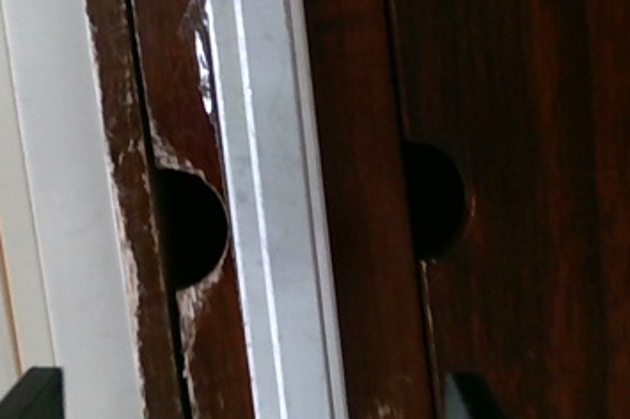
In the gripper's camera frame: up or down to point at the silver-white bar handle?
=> Up
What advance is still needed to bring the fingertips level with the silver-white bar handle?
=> 0.049 m
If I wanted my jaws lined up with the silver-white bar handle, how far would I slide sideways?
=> Right 0.005 m
